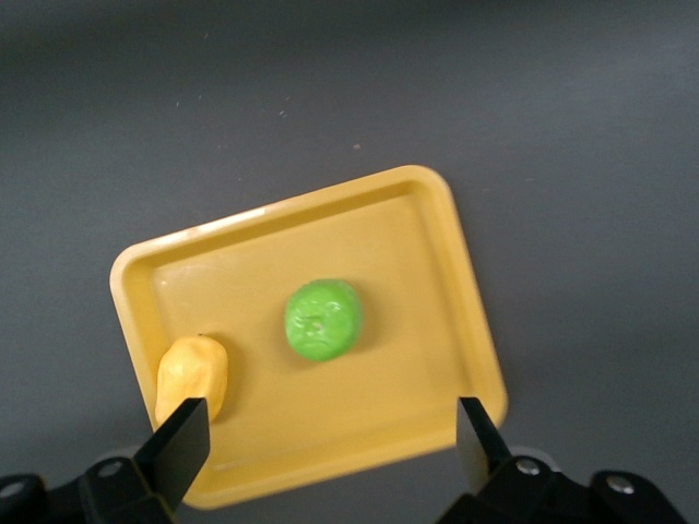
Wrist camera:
If we want the apple and the potato less likely to touch, which way should the apple be nudged sideways in the picture, right or left? Answer in JSON. Answer: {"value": "right"}
Copying the photo's arrangement of the potato and the apple onto a shelf, which side would the potato occupy, right or left? Answer in JSON. Answer: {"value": "left"}
